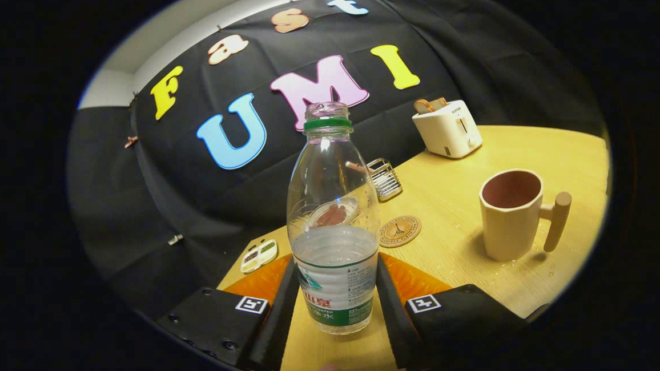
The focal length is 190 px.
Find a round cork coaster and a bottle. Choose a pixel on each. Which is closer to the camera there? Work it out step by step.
Round cork coaster: at (400, 230), depth ≈ 35.5 cm
Bottle: at (331, 192), depth ≈ 10.1 cm
Depths: 10.1 < 35.5
Closer to the camera: bottle
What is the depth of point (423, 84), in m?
0.760
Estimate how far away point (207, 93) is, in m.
0.617
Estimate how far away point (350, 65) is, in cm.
69.2
